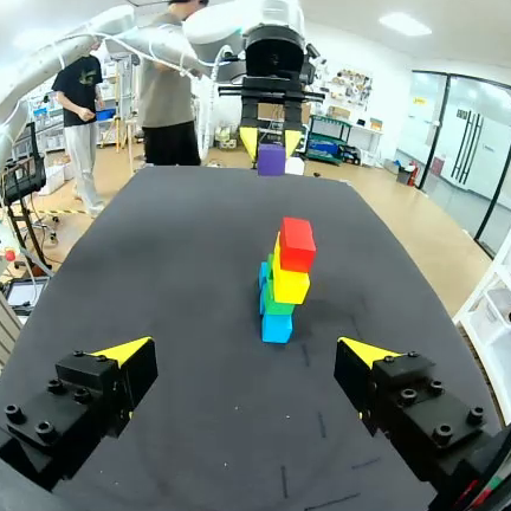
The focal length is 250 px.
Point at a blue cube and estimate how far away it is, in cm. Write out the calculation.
Position in the image: (277, 327)
Endpoints: (261, 328), (291, 329)
Apparent span = sqrt((291 - 261)^2 + (329 - 328)^2) = 30 px
Real span: about 3.4 cm
Depth = focal length * real span / apparent span = 250 * 3.4 / 30 = 28.3 cm
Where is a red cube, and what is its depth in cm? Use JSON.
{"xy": [296, 241], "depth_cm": 24.8}
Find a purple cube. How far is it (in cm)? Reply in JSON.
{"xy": [272, 155], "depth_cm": 25.8}
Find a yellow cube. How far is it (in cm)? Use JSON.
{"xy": [290, 285], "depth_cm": 24.8}
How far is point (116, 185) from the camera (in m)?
2.354
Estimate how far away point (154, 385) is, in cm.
21.9
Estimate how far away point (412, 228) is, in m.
2.402
